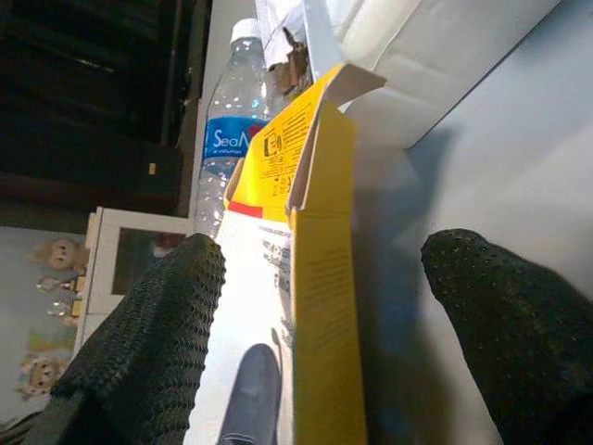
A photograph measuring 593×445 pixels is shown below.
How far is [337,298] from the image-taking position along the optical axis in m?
0.099

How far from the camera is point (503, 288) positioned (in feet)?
0.224

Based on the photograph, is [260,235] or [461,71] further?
[260,235]

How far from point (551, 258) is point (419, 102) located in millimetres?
54

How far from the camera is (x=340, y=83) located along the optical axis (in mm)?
91

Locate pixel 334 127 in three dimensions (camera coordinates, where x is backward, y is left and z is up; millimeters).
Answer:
(-98, -9, 25)

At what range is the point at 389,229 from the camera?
0.402 ft

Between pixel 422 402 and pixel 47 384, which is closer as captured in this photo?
pixel 422 402

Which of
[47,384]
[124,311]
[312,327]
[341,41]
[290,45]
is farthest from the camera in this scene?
[47,384]

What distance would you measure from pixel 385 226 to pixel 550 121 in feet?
0.184

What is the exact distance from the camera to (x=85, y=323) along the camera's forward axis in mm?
1024

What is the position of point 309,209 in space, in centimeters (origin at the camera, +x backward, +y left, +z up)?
(-9.4, -0.3, 0.3)

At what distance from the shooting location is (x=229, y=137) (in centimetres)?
20.0

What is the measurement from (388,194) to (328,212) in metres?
0.035

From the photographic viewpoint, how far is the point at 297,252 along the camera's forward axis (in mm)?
89

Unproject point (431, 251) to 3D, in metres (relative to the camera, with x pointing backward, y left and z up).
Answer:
(-0.094, -0.033, -0.008)

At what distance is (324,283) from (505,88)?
65 mm

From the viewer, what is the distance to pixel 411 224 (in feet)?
0.374

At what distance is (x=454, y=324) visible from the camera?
0.281 ft

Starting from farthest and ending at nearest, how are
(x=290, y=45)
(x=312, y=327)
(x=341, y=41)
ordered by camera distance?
(x=290, y=45)
(x=341, y=41)
(x=312, y=327)

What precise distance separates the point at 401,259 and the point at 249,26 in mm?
166

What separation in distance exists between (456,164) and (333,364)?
2.46 inches

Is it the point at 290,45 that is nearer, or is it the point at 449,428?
the point at 449,428
